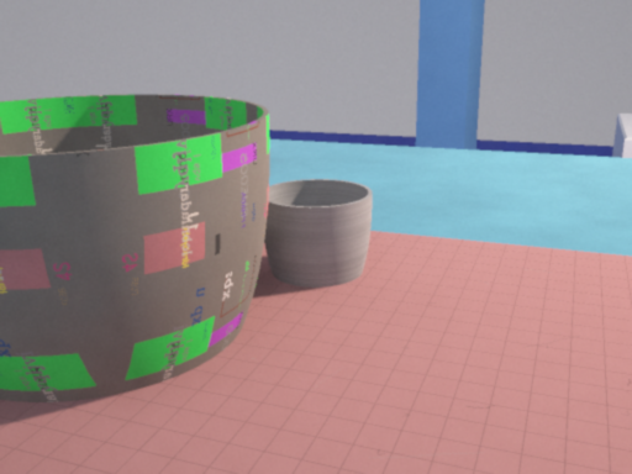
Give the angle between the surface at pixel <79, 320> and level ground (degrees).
~79°.
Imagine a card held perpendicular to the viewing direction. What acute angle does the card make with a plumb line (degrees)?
~18°.
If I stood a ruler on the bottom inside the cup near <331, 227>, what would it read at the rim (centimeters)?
~3 cm.
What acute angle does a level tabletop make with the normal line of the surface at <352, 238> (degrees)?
~4°.
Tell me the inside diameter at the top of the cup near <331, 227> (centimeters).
~5 cm.
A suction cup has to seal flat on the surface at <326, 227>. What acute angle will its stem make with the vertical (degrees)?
~88°.
